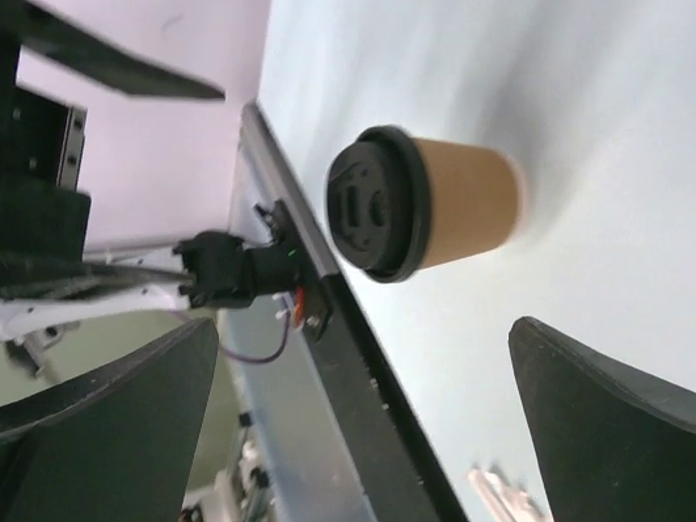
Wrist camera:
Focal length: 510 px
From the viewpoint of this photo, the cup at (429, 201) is 10 in away.
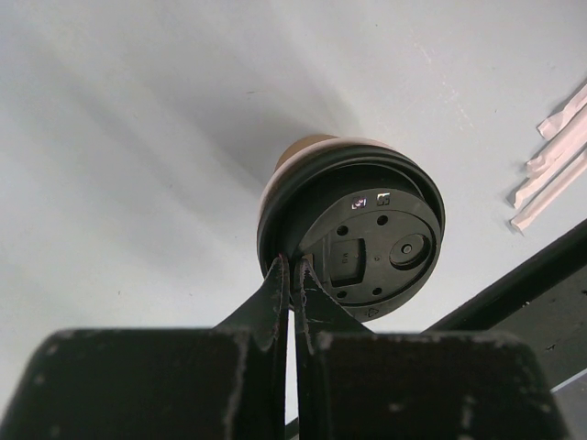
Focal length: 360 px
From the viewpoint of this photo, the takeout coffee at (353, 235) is 6 in away.
